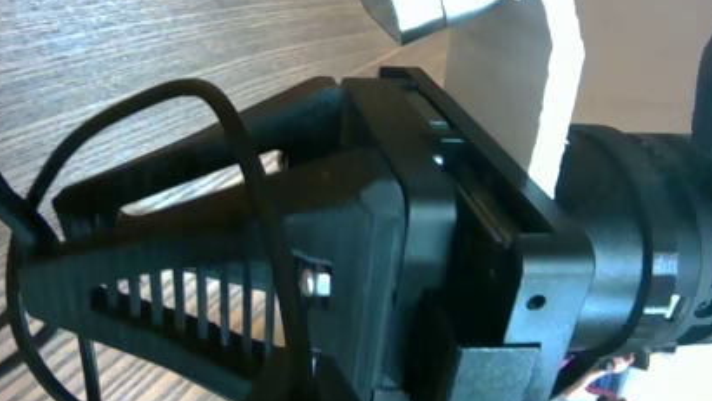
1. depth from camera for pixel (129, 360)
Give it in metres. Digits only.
0.244
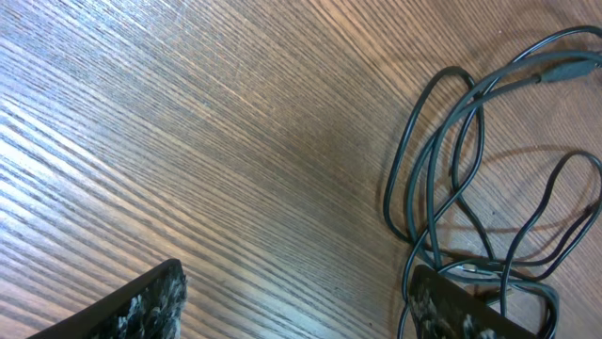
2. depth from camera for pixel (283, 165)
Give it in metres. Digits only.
0.171
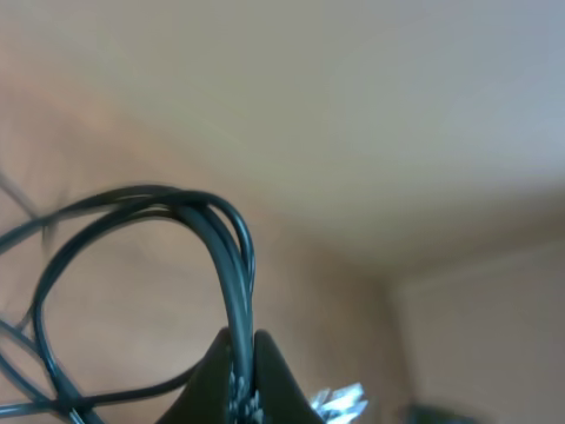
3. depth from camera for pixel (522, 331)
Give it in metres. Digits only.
0.849
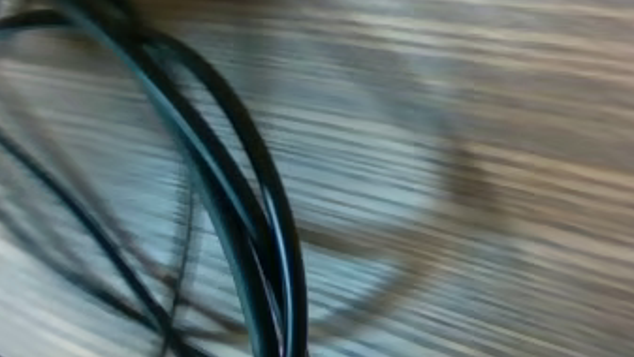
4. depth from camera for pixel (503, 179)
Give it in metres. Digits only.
0.110
